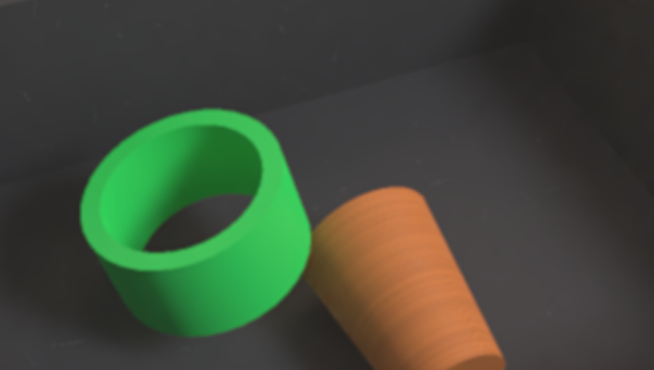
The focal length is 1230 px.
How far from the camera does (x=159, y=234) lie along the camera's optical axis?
624mm

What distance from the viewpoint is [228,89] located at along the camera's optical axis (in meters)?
0.661

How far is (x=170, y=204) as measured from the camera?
0.597 meters

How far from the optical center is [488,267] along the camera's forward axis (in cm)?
63.4

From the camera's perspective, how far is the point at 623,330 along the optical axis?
2.025 feet

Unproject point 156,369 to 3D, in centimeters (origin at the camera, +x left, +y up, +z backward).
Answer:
(8.0, -8.6, -57.0)

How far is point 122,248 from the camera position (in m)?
0.524

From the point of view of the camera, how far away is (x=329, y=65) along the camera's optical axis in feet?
2.249

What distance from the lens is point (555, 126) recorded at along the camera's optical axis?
27.83 inches
